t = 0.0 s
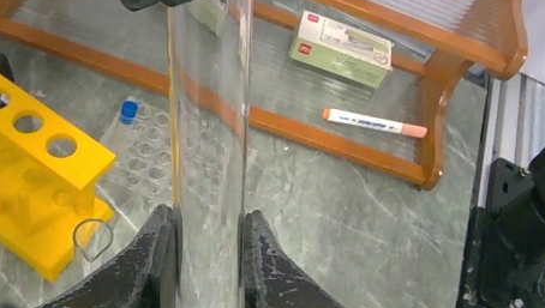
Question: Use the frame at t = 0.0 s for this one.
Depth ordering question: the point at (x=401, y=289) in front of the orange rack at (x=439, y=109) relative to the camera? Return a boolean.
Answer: true

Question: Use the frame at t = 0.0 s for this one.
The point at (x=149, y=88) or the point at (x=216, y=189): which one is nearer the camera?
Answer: the point at (x=216, y=189)

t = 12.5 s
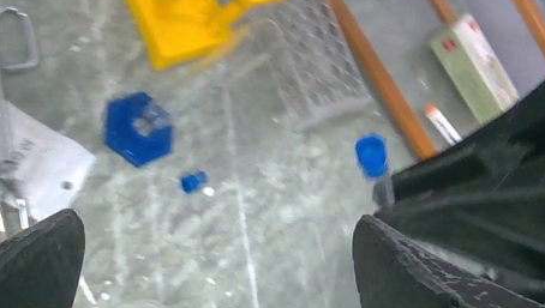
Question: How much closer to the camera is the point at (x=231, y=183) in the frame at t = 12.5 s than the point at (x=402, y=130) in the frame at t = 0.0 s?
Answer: 16.0 cm

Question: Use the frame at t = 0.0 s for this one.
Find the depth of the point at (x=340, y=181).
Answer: 54.6 cm

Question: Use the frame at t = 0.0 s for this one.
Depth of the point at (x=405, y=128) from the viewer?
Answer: 57.8 cm

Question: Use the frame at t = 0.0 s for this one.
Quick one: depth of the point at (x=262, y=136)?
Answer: 54.6 cm

